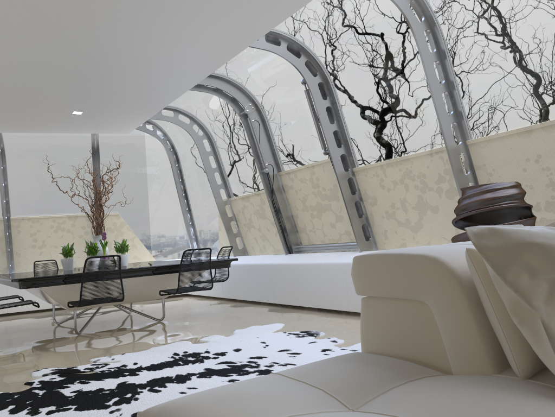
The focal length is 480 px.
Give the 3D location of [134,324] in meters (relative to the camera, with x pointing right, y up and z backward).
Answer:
(-1.85, -1.50, -6.24)

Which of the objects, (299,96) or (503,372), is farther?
(299,96)

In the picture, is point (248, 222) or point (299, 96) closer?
point (299, 96)

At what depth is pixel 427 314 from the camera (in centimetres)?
167

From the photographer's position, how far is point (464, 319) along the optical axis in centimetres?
152

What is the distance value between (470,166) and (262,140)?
124 inches

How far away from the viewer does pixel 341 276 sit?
569cm

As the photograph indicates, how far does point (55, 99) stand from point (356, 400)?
19.2 ft

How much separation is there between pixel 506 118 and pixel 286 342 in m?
2.79

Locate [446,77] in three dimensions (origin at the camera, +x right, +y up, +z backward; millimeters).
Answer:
(1592, 1235, -4533)

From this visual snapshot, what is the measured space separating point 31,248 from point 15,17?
19.5 feet

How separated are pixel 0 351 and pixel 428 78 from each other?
5.11m

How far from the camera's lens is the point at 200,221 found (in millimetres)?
9615

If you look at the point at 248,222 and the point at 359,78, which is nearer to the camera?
the point at 359,78

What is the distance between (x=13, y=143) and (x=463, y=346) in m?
8.75

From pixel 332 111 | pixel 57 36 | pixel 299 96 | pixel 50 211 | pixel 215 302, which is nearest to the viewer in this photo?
pixel 57 36

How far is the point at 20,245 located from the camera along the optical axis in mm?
8774

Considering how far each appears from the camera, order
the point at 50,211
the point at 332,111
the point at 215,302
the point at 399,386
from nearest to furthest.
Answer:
1. the point at 399,386
2. the point at 332,111
3. the point at 215,302
4. the point at 50,211

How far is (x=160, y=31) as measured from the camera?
14.4 feet

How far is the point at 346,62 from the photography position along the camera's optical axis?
5.41 metres

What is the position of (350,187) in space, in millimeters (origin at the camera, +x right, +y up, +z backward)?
(904, 257, -5918)

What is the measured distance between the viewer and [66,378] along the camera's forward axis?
366 centimetres

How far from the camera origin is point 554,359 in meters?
1.25
